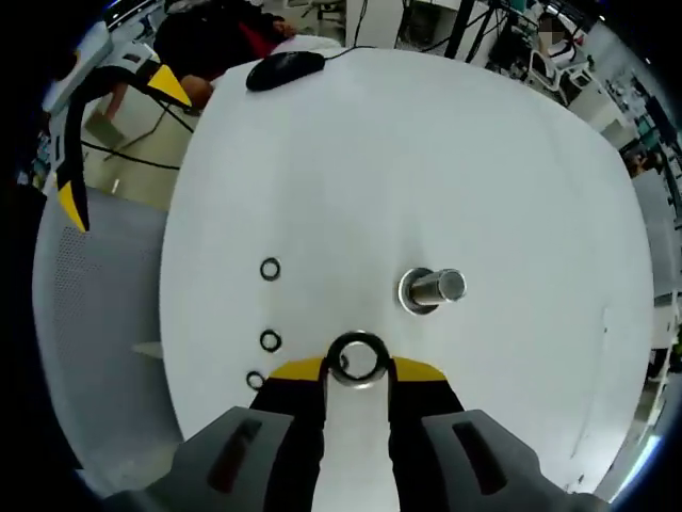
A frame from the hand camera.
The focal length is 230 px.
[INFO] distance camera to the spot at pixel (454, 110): 215 mm
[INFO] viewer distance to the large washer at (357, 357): 165 mm
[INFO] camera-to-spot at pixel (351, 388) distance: 160 mm
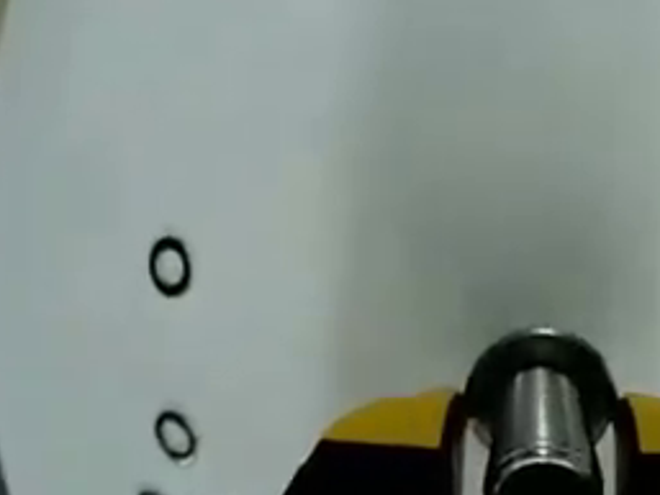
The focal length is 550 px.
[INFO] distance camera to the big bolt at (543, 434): 85 mm
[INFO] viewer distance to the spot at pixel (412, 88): 146 mm
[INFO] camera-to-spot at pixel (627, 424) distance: 85 mm
